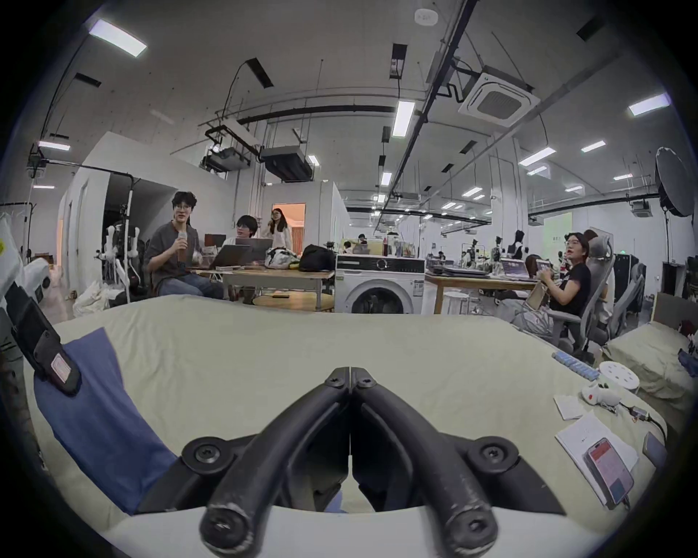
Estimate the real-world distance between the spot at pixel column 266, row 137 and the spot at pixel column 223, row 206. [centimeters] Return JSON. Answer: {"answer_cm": 246.5}
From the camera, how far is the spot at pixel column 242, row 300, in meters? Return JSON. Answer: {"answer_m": 1.731}
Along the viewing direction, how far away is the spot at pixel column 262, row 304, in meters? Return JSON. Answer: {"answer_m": 1.546}
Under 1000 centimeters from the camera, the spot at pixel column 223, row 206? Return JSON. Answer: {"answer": true}
